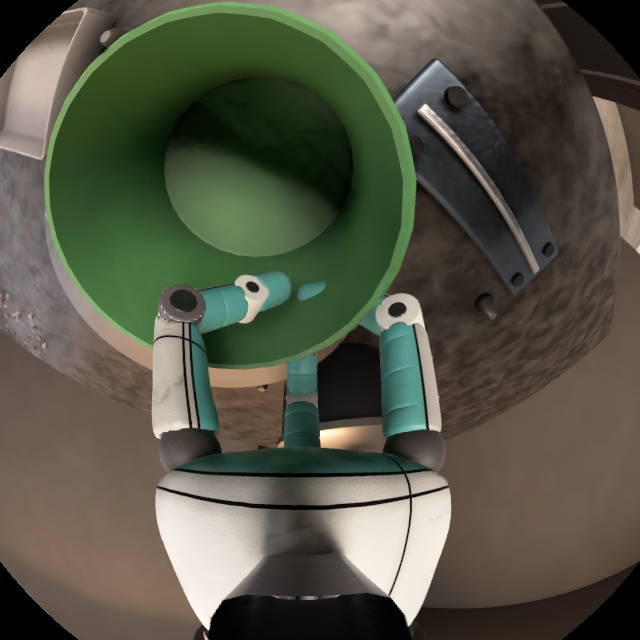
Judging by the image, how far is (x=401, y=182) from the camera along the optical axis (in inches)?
1.73

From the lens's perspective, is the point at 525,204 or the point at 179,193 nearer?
the point at 179,193

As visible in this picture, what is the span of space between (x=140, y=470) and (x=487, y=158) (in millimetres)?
1722

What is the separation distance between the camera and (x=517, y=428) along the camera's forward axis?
132.0 cm

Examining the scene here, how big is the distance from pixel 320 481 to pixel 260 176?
132mm

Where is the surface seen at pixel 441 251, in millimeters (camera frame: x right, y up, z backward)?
(115, 65, -204)

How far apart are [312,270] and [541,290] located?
0.339 metres

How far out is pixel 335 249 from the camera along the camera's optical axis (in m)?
0.108

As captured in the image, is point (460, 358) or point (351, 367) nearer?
point (351, 367)

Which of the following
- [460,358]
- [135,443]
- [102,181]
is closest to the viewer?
[102,181]

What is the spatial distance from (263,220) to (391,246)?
9.7 cm

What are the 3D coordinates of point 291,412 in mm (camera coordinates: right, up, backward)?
(-13, -42, -104)

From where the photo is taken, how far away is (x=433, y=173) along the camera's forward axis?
144 mm

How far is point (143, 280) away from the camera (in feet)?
0.292

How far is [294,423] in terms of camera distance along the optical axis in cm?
9.8

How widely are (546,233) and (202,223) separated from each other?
12.72 inches

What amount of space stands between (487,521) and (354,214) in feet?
7.696

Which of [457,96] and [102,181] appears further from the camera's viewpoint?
[457,96]

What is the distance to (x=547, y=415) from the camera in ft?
3.732

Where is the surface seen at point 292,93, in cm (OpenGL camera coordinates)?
(-1.3, 10.8, -7.9)

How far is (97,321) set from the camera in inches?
7.37

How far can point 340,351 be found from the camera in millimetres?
276

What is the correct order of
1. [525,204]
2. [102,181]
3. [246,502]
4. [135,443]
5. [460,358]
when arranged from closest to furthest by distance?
1. [246,502]
2. [102,181]
3. [525,204]
4. [460,358]
5. [135,443]
